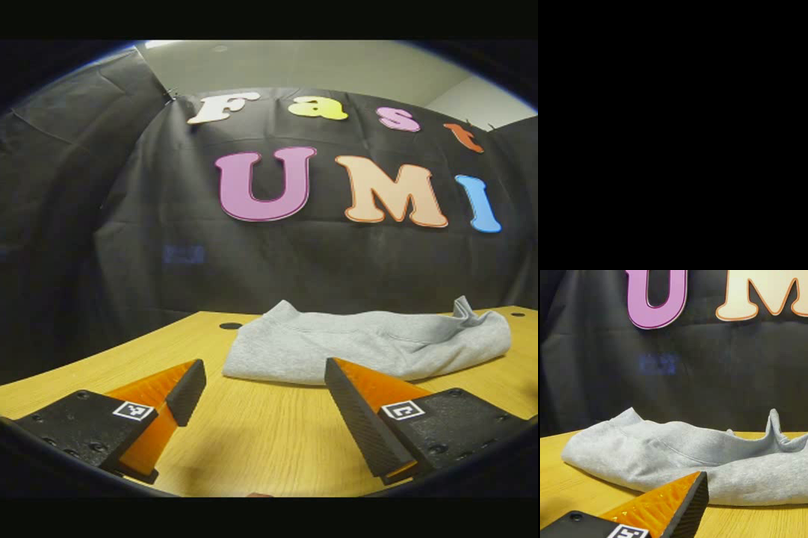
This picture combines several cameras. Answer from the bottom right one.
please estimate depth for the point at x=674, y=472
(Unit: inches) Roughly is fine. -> 13
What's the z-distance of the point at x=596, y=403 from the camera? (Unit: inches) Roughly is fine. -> 38
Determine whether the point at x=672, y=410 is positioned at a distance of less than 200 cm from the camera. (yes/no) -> Yes.
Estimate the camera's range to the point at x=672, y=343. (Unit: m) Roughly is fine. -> 0.75
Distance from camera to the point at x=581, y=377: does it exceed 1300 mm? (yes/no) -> No.
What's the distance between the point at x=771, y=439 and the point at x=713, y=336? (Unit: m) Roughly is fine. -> 0.44
